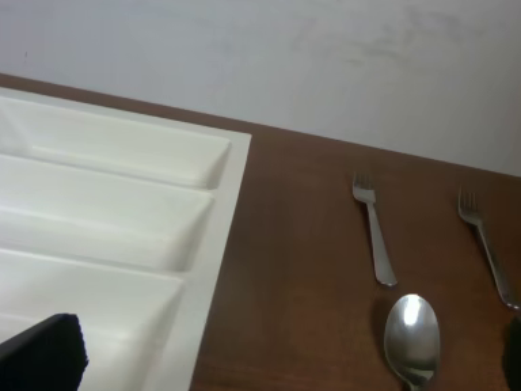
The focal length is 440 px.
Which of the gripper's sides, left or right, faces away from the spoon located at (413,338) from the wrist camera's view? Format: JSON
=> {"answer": "left"}
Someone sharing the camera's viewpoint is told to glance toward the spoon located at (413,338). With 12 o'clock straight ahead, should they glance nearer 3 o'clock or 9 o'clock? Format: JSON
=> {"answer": "3 o'clock"}
